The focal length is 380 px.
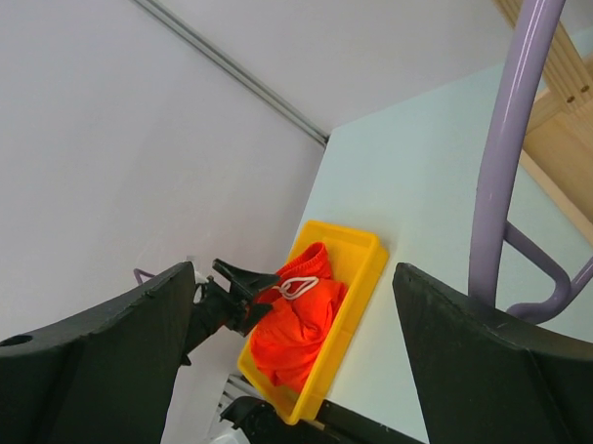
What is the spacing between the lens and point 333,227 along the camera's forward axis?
83.4cm

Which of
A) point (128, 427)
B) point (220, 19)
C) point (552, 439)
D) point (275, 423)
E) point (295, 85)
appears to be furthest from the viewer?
point (295, 85)

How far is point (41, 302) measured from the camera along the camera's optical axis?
0.73 metres

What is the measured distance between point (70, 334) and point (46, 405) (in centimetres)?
1.8

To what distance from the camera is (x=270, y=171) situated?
3.502 feet

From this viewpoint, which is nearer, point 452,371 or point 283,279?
point 452,371

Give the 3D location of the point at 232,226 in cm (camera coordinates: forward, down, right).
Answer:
(98.5, 1.3, -16.6)

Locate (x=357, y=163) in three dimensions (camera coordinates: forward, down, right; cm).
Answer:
(96.6, -14.8, 15.3)

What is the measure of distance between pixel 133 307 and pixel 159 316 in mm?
16

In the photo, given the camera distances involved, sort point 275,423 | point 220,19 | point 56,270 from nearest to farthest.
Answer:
point 275,423 < point 56,270 < point 220,19

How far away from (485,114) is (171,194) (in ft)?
2.26

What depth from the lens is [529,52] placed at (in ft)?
0.30

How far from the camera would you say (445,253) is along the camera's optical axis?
64.5 cm

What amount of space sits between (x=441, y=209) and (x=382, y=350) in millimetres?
273

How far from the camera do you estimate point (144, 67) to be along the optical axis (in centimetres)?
88.7

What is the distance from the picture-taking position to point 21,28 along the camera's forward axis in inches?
29.72

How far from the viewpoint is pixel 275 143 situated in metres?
1.09

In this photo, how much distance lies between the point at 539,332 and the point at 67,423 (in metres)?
0.09

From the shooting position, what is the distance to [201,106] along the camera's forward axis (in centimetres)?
96.3

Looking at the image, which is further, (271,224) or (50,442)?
(271,224)

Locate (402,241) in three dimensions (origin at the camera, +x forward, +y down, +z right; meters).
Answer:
(0.731, 0.038, 0.204)

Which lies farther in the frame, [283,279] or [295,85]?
[295,85]

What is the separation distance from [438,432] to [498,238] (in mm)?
56
